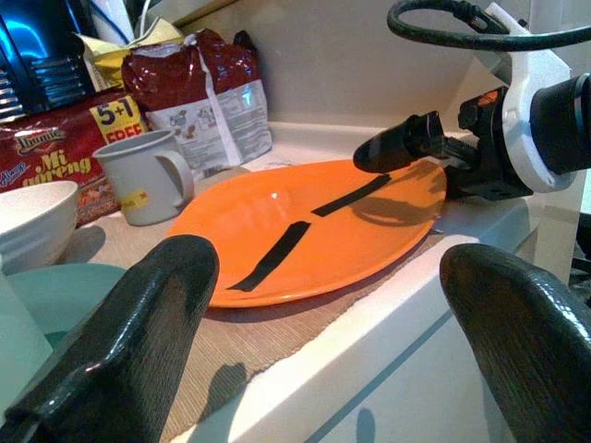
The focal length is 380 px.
Distance, the surface at (211,361) to the surface at (72,317)? Round it. Don't use digits. Ten centimetres.
What distance is the surface at (373,200) from the camera at? Round it. Don't use digits. Thirty centimetres.
Measure the surface at (326,178) to the surface at (517,251), straight line. Round it. Don't use digits. Seventeen centimetres.
Report the depth value at the surface at (517,251). Round it. Don't use digits. Thirty centimetres.
How far back from the lens is the surface at (537,333)? Round it. Don't use digits. Seven centimetres.
which is nearer, the surface at (211,361) or the surface at (72,317) The surface at (211,361).
Between the surface at (511,408) and the surface at (537,333), how far is it? Round it. Don't use digits. Two centimetres.
